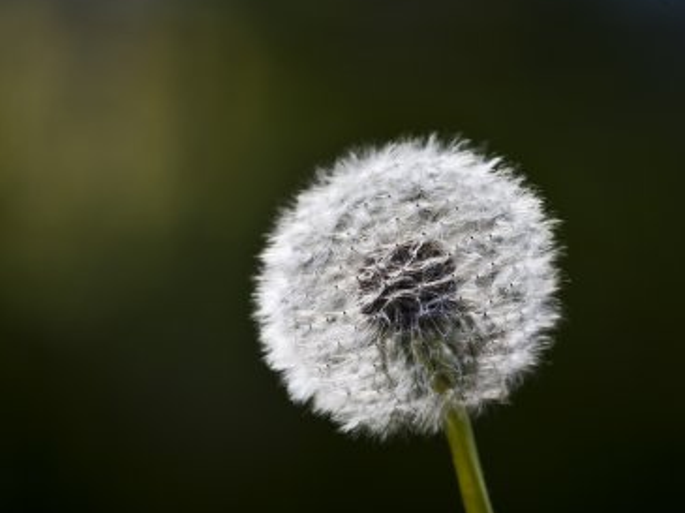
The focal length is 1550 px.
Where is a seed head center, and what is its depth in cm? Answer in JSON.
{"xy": [410, 288], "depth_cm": 23.3}
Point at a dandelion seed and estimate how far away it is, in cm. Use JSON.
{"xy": [410, 284], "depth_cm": 23.4}
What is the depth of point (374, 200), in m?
0.247
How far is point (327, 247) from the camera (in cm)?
24.7
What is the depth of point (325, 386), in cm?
24.2
